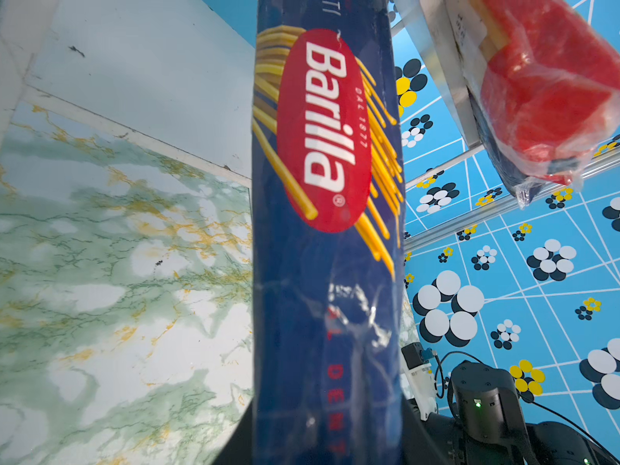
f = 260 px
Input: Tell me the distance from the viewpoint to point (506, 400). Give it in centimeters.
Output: About 29.9 centimeters.
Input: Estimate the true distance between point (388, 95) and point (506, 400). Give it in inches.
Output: Somewhere around 14.7 inches.
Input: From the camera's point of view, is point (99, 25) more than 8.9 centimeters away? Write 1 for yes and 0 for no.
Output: 1
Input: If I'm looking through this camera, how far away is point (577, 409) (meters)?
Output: About 0.590 meters from the camera.
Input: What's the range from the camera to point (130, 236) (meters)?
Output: Its depth is about 0.295 meters.
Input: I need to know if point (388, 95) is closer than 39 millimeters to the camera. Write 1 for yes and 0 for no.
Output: 0
